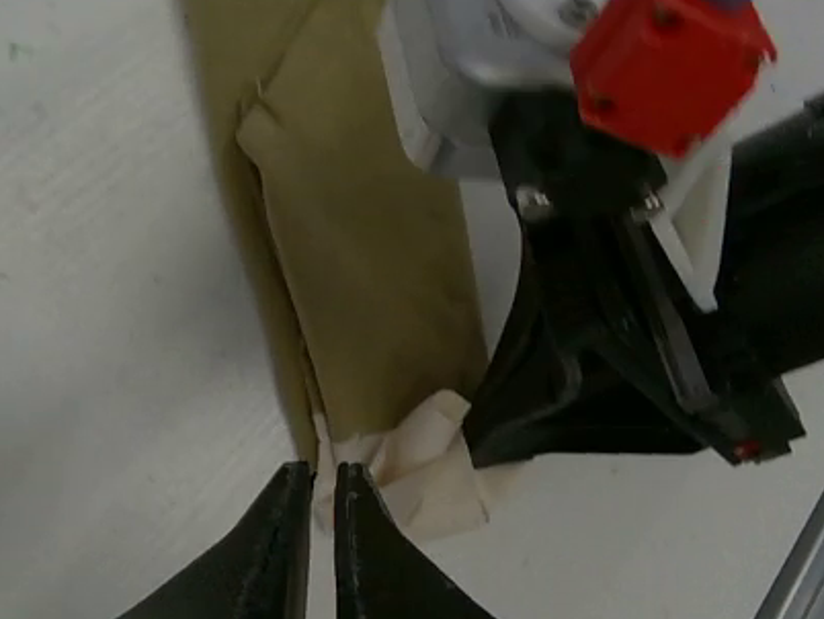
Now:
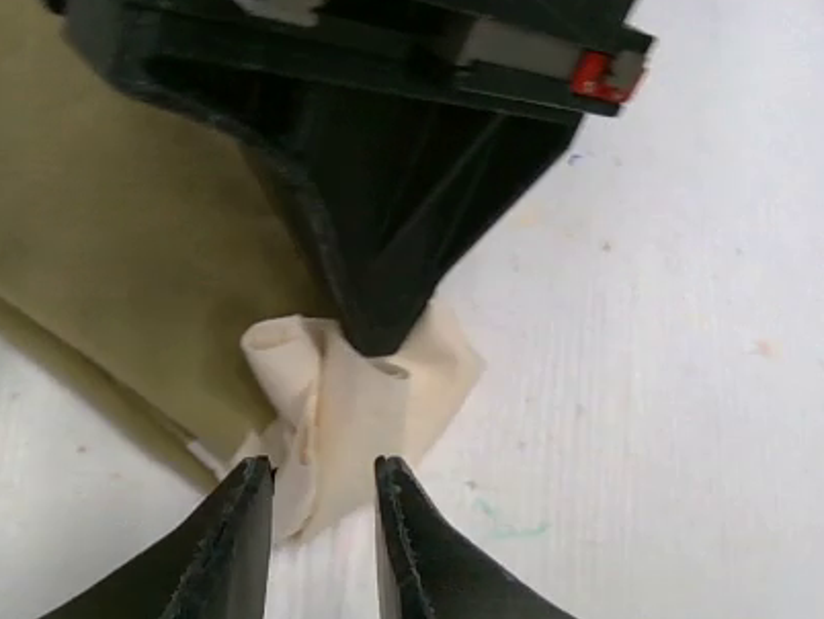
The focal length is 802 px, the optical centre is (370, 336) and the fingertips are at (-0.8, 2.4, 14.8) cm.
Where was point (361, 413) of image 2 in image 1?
[436, 483]
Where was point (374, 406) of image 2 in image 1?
[444, 484]
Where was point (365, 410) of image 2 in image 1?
[439, 483]
